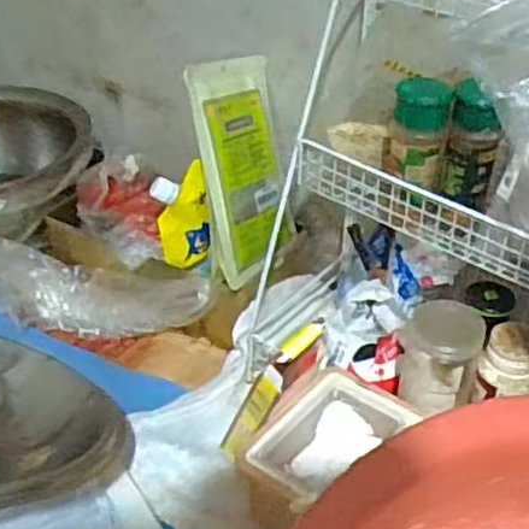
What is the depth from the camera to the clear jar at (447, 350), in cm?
56.3
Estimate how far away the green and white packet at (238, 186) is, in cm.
70.0
